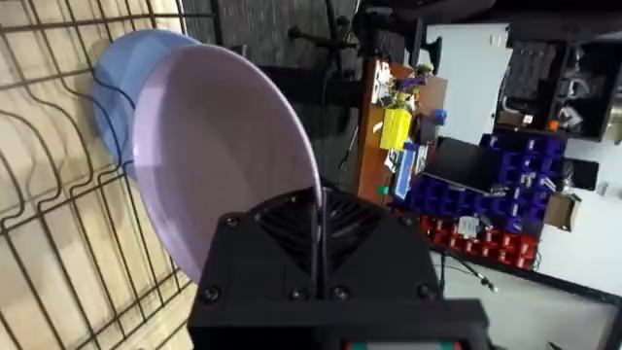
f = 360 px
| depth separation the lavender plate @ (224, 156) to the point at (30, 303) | 103mm |
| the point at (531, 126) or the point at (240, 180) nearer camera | the point at (240, 180) |
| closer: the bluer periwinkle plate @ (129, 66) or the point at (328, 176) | the bluer periwinkle plate @ (129, 66) |
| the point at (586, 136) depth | 2915mm |
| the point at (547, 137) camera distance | 3044mm |
